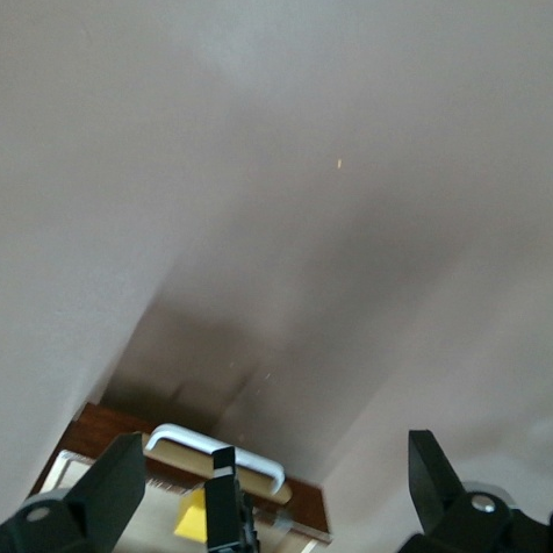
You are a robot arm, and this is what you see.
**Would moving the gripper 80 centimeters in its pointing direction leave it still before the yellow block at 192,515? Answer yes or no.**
No.

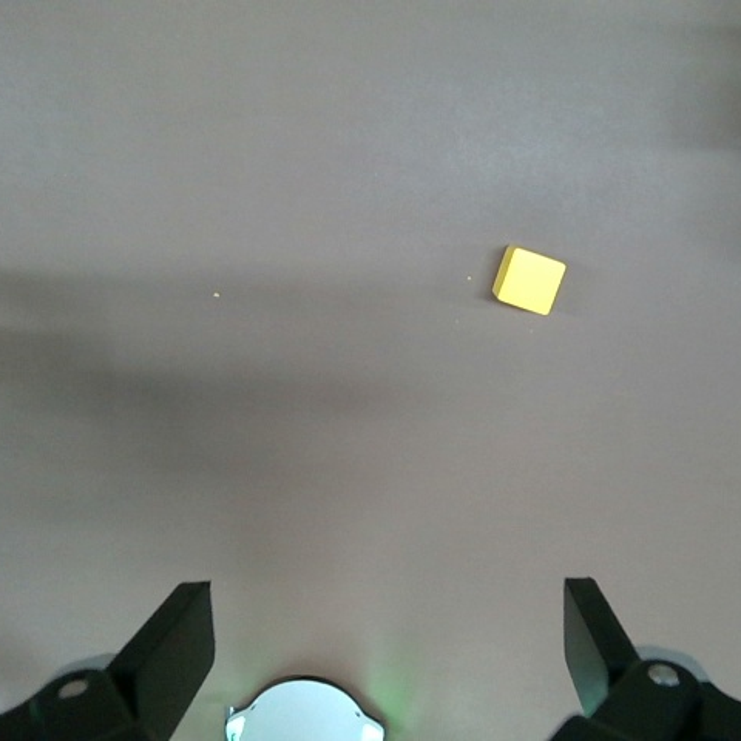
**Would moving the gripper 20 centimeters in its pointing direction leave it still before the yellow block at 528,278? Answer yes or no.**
Yes.

